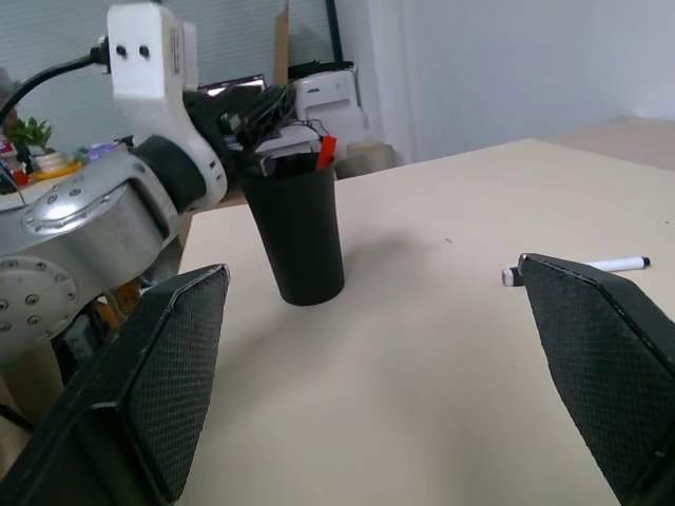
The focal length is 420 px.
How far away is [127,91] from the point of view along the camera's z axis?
22.7 cm

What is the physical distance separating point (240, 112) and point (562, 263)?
0.720 ft

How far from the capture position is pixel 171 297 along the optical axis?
72 millimetres

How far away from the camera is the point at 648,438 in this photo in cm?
6.1

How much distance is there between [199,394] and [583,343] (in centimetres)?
7.3

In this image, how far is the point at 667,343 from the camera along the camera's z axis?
0.197ft

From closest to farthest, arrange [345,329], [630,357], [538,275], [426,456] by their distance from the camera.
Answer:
[630,357] < [538,275] < [426,456] < [345,329]

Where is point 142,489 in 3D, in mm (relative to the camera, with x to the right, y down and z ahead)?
(-29, 36, 61)

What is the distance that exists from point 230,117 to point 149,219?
0.258ft

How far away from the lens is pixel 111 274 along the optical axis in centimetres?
21.4

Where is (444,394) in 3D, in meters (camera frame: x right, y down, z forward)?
(0.064, 0.082, 0.233)

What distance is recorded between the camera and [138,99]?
225 millimetres

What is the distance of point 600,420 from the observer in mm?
71

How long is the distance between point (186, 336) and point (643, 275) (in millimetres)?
341

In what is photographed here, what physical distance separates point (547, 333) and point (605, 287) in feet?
0.07

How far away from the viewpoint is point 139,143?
0.25 meters

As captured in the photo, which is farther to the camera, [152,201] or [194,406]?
[152,201]

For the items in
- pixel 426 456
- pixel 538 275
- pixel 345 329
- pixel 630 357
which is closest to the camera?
pixel 630 357

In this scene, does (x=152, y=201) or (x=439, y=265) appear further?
(x=439, y=265)

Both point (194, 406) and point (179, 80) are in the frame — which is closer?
point (194, 406)

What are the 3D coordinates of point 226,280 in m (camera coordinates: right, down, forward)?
(-0.025, 0.007, 0.098)

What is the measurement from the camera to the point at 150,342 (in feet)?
0.21

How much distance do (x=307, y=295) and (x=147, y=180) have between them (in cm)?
16.6
